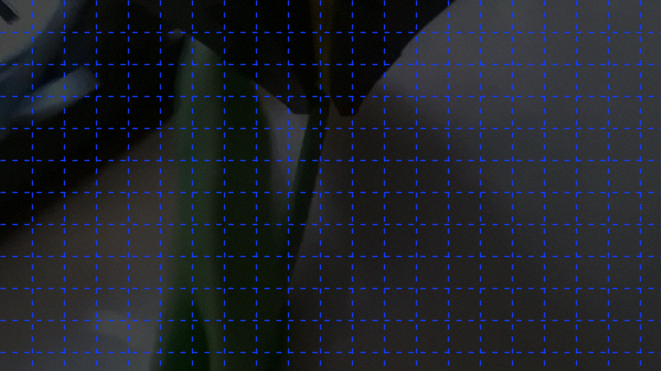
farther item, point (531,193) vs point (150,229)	point (150,229)
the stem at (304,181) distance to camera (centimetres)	10
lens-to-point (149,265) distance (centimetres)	11
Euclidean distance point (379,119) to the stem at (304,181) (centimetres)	3
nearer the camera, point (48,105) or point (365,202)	point (365,202)
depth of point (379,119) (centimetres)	12
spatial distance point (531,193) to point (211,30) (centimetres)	7
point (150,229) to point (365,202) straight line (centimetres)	6
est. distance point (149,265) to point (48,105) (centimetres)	8
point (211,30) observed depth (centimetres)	7
